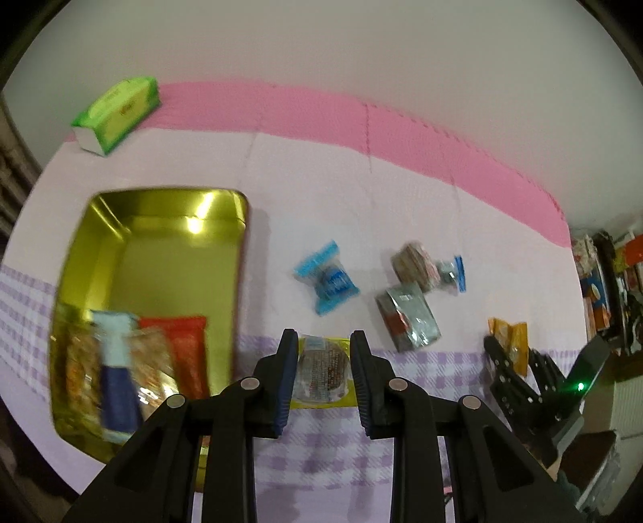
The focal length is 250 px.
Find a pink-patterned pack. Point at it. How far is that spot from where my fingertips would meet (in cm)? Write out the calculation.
Where the fingertips would meet: pixel (322, 338), depth ≈ 13.1 cm
Pink-patterned pack: pixel (414, 264), depth ≈ 23.0 cm
Ahead = object depth - fingertip depth = 23.0 - 13.1 = 9.9 cm
Right of the fingertips ≈ 8.9 cm
Down from the fingertips ≈ -4.4 cm
Total distance = √(ahead² + right² + down²) = √(9.9² + 8.9² + (-4.4)²) = 14.0 cm
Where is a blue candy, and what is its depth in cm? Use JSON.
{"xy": [327, 282], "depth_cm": 21.0}
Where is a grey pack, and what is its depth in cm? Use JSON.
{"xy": [408, 318], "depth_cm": 21.0}
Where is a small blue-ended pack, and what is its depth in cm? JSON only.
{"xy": [452, 273], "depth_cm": 24.7}
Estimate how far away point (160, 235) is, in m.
0.21
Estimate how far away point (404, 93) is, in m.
0.33
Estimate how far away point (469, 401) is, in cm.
6.4
